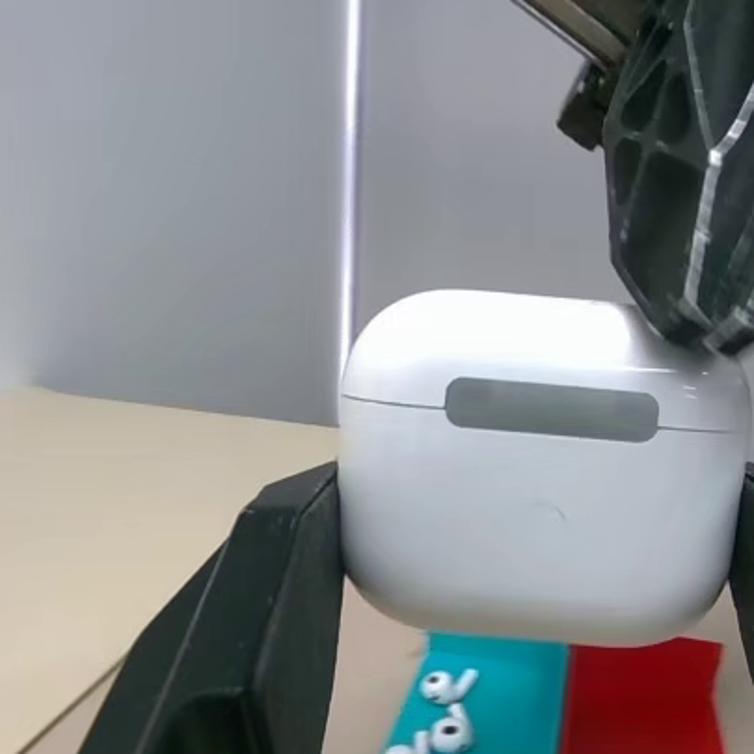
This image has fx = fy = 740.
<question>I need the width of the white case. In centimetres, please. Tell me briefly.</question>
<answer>4.9cm</answer>
